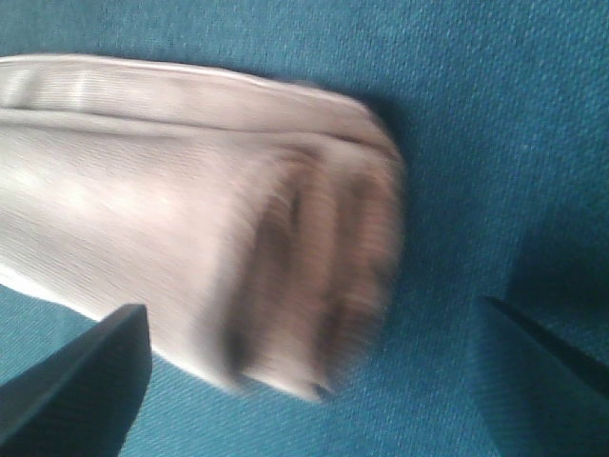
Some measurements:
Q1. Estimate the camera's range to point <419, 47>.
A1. roughly 14.1 centimetres

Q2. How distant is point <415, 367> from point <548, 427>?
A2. roughly 6.6 centimetres

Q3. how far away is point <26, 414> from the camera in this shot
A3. roughly 7.1 centimetres

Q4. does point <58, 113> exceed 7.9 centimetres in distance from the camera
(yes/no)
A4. yes

